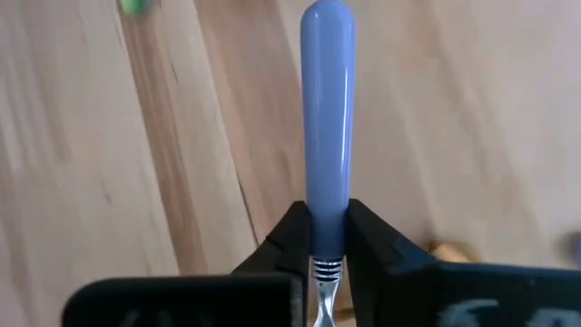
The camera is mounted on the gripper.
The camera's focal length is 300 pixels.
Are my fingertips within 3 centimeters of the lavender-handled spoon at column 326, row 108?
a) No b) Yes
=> a
